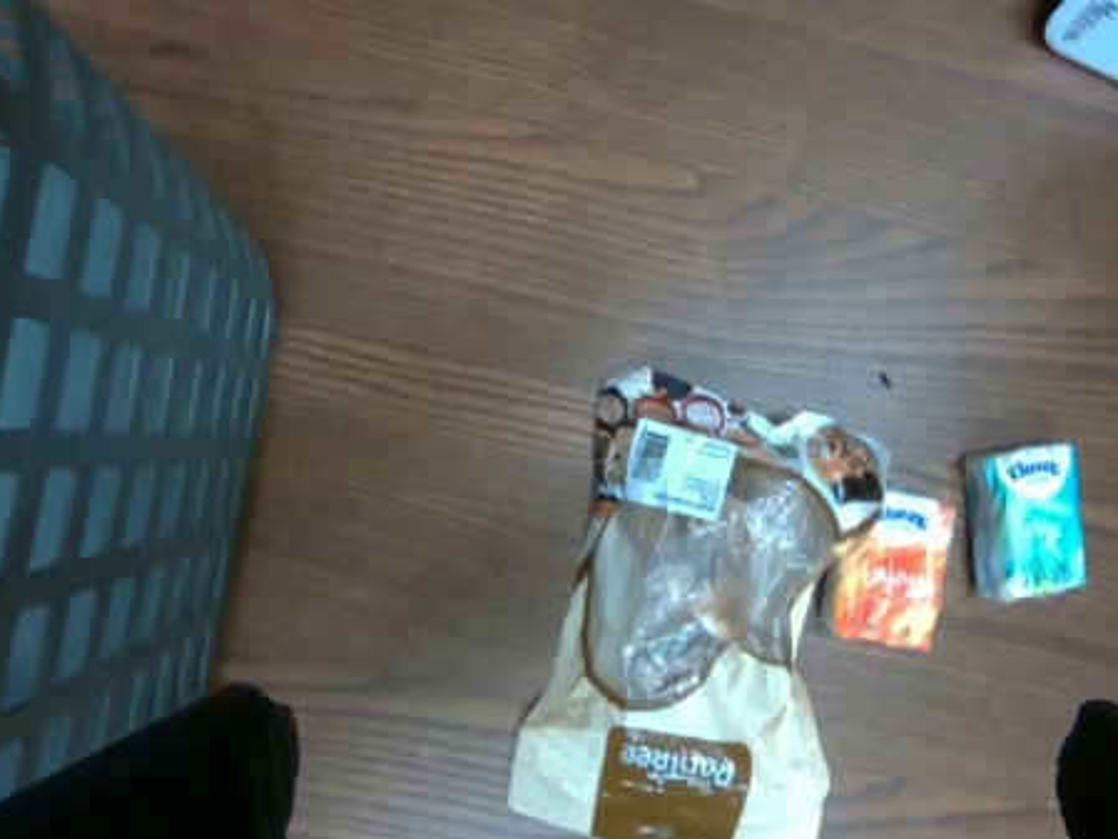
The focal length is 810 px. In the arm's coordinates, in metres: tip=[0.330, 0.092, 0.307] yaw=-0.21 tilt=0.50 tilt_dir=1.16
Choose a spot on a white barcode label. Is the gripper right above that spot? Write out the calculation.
White barcode label: at (681, 461)
Spot straight below the gripper: (605, 542)
Offset right in the picture ≈ 0.035 m
Offset up in the picture ≈ 0.038 m
Picture right, in the arm's axes = (cos(yaw), sin(yaw)) = (cos(-0.21), sin(-0.21)) = (0.978, -0.208)
Picture up, in the arm's axes = (-sin(yaw), cos(yaw)) = (0.208, 0.978)
Move = offset right * picture right + offset up * picture up = 0.035 * (0.978, -0.208) + 0.038 * (0.208, 0.978) = (0.042, 0.030) m
Target = tip + move = (0.330, 0.092) + (0.042, 0.030) = (0.372, 0.122) m
Distance to move = sqrt(0.042^2 + 0.030^2) = 0.052 m
Lined up (within 0.02 m)? 0.052 >= 0.02, so no
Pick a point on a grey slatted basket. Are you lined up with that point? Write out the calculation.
Grey slatted basket: at (73, 299)
Spot straight below the gripper: (605, 542)
Offset right in the picture ≈ -0.142 m
Offset up in the picture ≈ 0.075 m
Picture right, in the arm's axes = (cos(yaw), sin(yaw)) = (cos(-0.21), sin(-0.21)) = (0.978, -0.208)
Picture up, in the arm's axes = (-sin(yaw), cos(yaw)) = (0.208, 0.978)
Move = offset right * picture right + offset up * picture up = -0.142 * (0.978, -0.208) + 0.075 * (0.208, 0.978) = (-0.123, 0.103) m
Target = tip + move = (0.330, 0.092) + (-0.123, 0.103) = (0.207, 0.195) m
Distance to move = sqrt((-0.123)^2 + 0.103^2) = 0.160 m
Lined up (within 0.02 m)? 0.160 >= 0.02, so no
